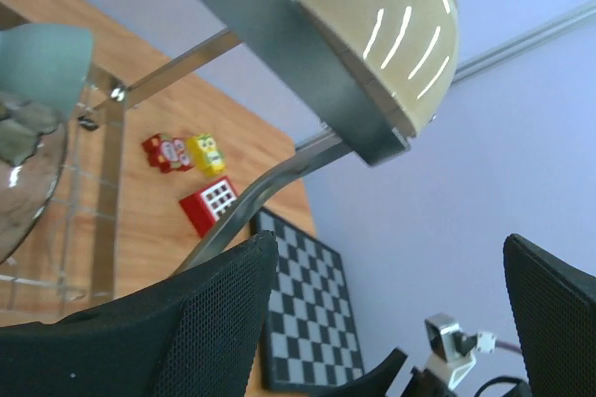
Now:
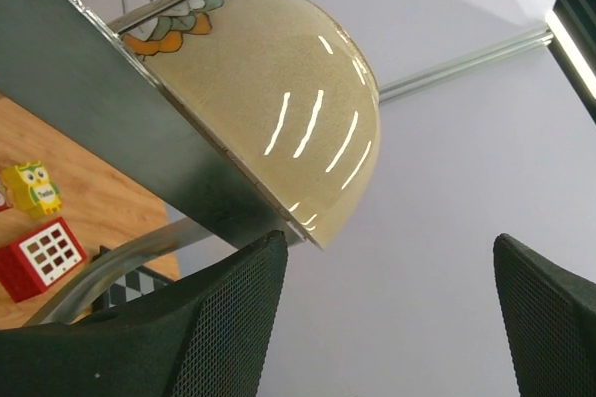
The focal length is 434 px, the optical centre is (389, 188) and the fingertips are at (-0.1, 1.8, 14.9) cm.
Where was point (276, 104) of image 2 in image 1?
[372, 17]
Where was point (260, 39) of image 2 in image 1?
out of view
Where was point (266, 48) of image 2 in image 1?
out of view
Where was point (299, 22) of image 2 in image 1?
out of view
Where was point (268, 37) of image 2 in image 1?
out of view
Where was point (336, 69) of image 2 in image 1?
out of view
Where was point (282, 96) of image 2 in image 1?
[377, 11]
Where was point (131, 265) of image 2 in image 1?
[264, 197]
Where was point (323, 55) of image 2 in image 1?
out of view
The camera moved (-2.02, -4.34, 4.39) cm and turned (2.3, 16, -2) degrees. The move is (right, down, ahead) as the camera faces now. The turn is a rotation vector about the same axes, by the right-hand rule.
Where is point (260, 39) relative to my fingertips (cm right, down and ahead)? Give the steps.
In image 1: out of view, so can't triangulate
Estimated depth ≈ 13.2 cm
Right of the camera = (x − centre x) × depth ÷ focal length = (260 − 389) × 13.2 ÷ 434 = -3.9 cm
Down from the camera = (y − centre y) × depth ÷ focal length = (39 − 188) × 13.2 ÷ 434 = -4.5 cm
From the fingertips = (right, down, depth) − fingertips = (-3.9, -4.5, 13.2) − (-0.1, 1.8, 14.9) = (-3.8, -6.3, -1.7) cm
Between the fingers? no
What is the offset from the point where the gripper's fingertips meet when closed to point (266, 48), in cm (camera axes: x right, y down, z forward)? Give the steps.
In image 1: out of view, so can't triangulate
Estimated depth ≈ 13.2 cm
Right of the camera = (x − centre x) × depth ÷ focal length = (266 − 389) × 13.2 ÷ 434 = -3.7 cm
Down from the camera = (y − centre y) × depth ÷ focal length = (48 − 188) × 13.2 ÷ 434 = -4.3 cm
From the fingertips = (right, down, depth) − fingertips = (-3.7, -4.3, 13.2) − (-0.1, 1.8, 14.9) = (-3.6, -6.1, -1.7) cm
Between the fingers? no
